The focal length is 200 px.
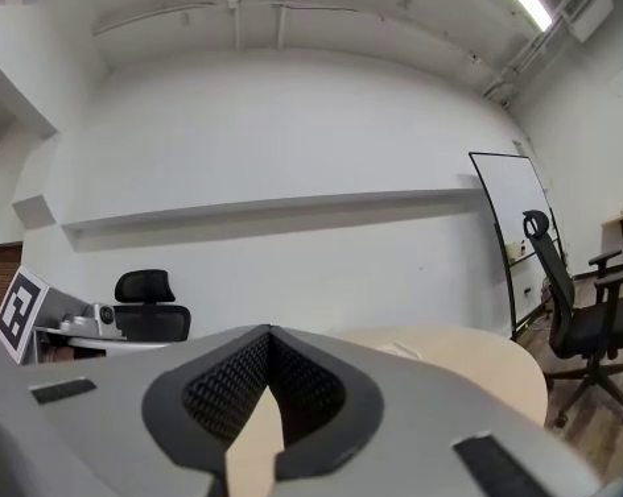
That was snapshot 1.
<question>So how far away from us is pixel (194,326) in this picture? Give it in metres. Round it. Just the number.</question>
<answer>0.9</answer>
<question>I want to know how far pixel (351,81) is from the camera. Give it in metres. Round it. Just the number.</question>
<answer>1.4</answer>
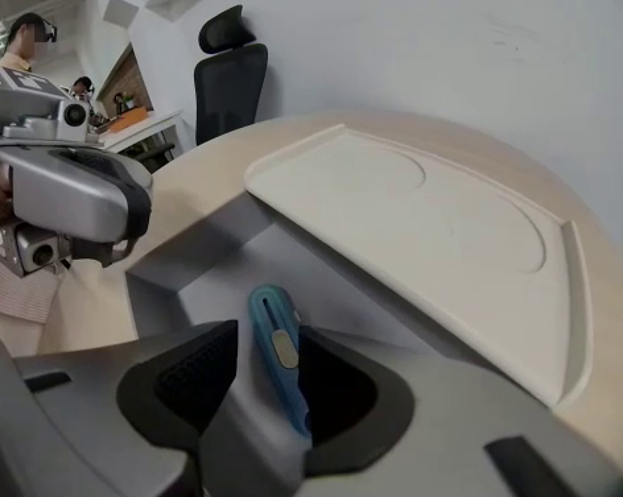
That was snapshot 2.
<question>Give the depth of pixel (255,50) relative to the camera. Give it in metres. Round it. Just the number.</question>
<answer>0.5</answer>
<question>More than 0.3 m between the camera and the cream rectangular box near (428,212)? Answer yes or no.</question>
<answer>no</answer>
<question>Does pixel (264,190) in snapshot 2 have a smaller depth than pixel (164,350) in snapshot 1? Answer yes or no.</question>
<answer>no</answer>
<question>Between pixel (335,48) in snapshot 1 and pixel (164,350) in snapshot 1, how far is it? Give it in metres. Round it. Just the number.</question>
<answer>2.4</answer>
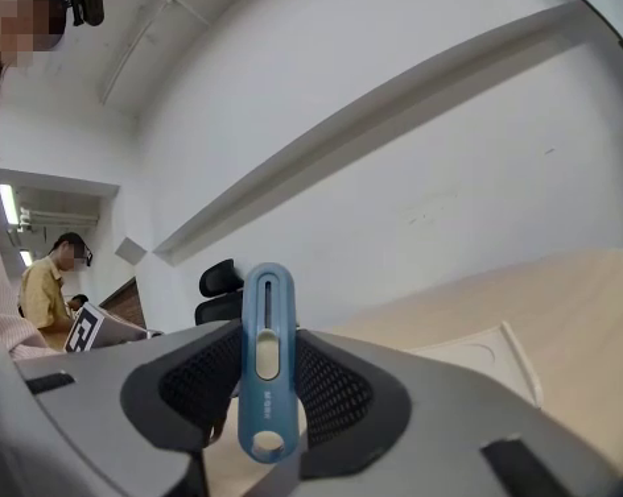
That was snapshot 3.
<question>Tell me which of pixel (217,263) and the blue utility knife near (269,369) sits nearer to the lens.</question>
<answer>blue utility knife near (269,369)</answer>
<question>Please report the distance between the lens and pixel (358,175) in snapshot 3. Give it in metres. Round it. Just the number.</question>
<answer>0.8</answer>
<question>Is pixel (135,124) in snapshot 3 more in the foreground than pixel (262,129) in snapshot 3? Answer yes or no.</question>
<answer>no</answer>
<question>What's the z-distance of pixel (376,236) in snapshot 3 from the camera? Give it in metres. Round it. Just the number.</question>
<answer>0.8</answer>
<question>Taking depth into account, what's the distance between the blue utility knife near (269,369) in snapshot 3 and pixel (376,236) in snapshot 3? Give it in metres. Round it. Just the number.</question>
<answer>0.8</answer>
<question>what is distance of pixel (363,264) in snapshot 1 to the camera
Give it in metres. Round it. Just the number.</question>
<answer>1.2</answer>
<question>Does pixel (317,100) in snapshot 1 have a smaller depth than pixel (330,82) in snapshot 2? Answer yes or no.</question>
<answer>no</answer>
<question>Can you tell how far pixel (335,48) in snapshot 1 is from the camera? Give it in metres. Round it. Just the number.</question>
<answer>1.4</answer>
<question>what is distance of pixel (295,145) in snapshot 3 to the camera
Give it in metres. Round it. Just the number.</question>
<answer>0.8</answer>
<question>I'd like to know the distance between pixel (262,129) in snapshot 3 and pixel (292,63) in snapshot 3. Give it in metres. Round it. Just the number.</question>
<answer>0.4</answer>
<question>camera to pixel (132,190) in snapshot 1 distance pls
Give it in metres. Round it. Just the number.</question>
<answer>0.8</answer>
